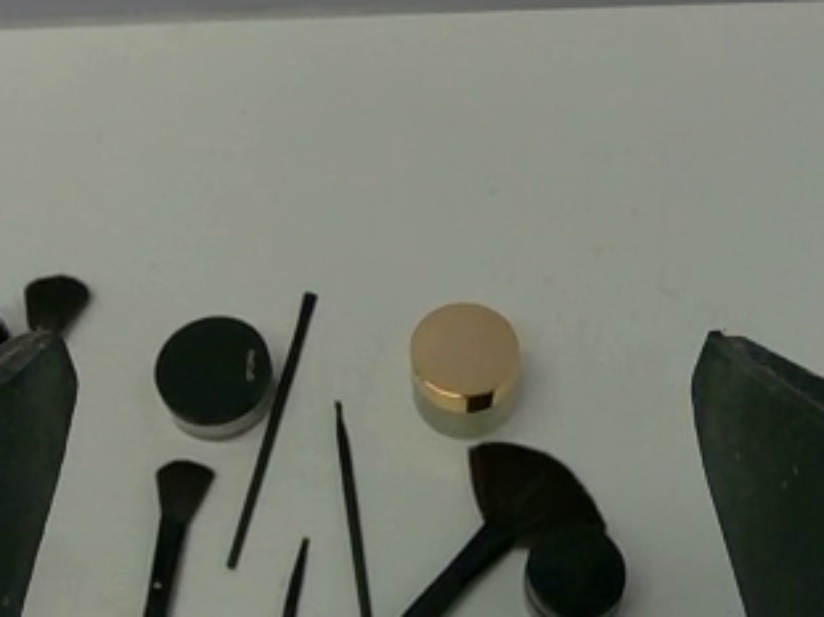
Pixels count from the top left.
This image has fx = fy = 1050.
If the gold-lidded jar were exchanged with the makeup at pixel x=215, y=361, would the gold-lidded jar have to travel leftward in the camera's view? Yes.
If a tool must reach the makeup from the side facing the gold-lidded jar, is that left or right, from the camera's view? Right.
